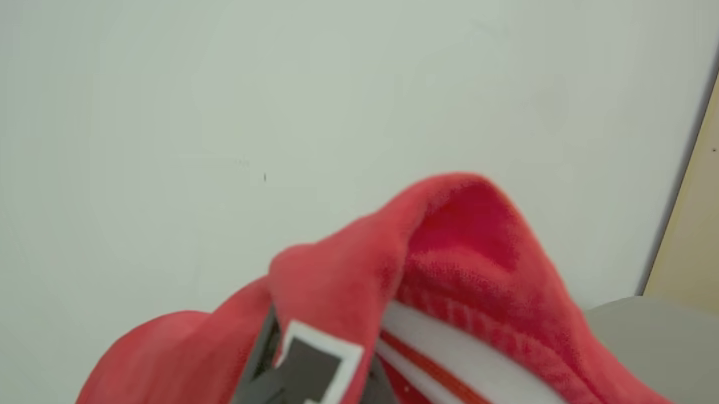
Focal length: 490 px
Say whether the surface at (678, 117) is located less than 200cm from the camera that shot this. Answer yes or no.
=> yes
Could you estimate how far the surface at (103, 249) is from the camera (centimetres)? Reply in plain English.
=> Roughly 50.5cm.
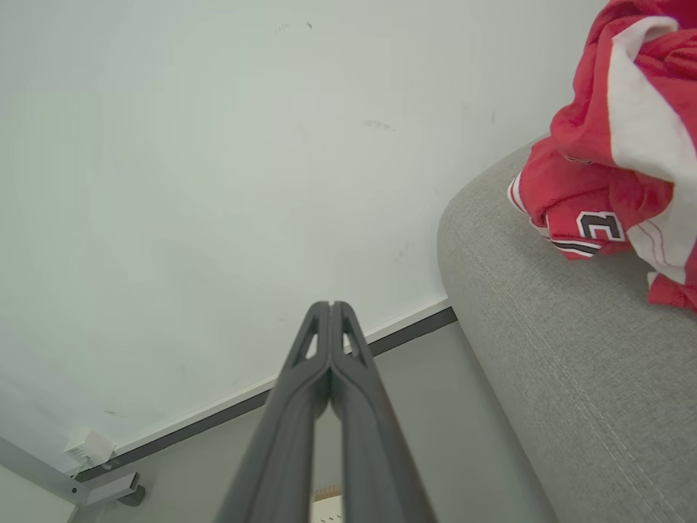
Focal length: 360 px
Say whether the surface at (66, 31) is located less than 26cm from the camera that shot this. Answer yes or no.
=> no
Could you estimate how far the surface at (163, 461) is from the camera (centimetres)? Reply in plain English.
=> Roughly 86.8cm.
